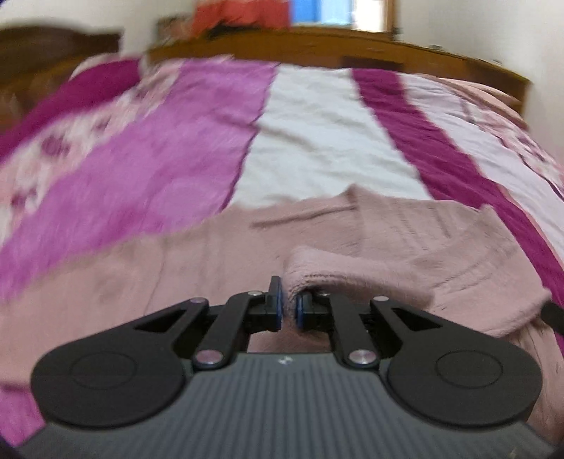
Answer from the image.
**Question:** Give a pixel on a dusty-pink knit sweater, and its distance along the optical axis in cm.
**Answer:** column 405, row 240, 26.8 centimetres

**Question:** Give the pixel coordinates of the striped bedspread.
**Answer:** column 317, row 134

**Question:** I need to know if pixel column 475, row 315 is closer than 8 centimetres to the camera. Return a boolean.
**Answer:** False

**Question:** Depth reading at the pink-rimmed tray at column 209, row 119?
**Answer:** Not in frame.

